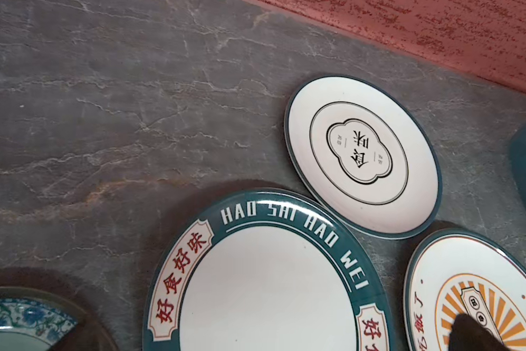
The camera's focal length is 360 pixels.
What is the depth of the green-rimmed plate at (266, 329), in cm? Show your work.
Real size ≈ 18.2 cm
Edges: (144, 320), (390, 320)
Size in the image = 390 - 144 = 246 px
Distance = focal length × real size / size in the image = 360 × 18.2 / 246 = 26.6 cm
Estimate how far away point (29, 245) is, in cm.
23.4
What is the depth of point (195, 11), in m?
0.415
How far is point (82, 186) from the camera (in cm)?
26.5
